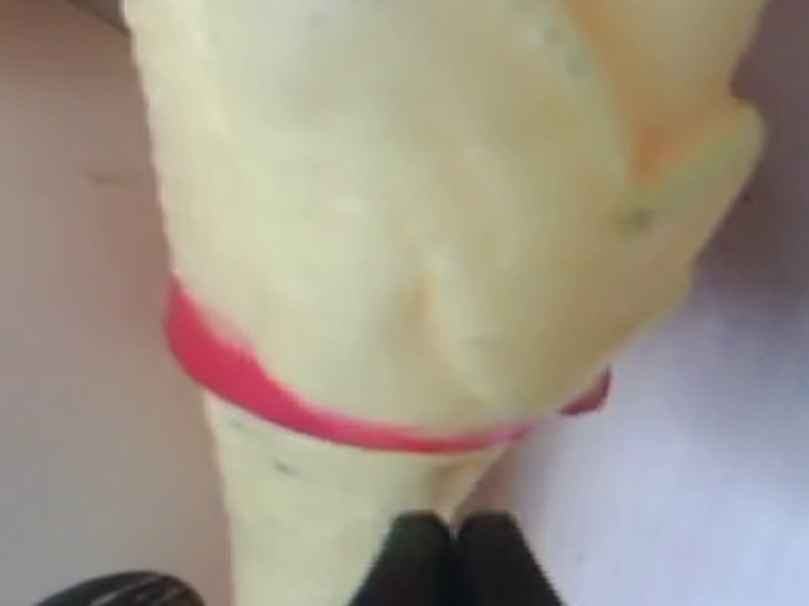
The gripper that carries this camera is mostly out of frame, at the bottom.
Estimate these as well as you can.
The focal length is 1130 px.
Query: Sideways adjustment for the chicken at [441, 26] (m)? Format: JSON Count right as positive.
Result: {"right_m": -0.002}
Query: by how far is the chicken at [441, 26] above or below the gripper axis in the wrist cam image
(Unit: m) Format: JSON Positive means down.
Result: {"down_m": -0.062}
